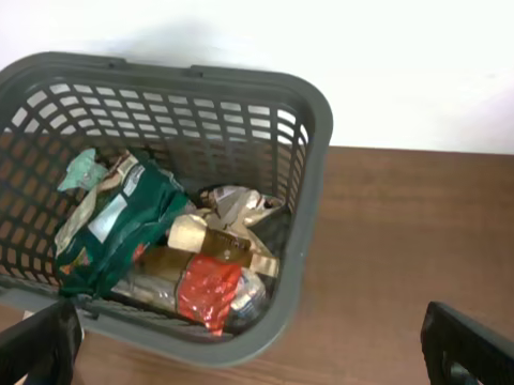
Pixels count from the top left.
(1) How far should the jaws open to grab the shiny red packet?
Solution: 7.1 centimetres
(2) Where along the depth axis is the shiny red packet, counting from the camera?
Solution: 45.1 centimetres
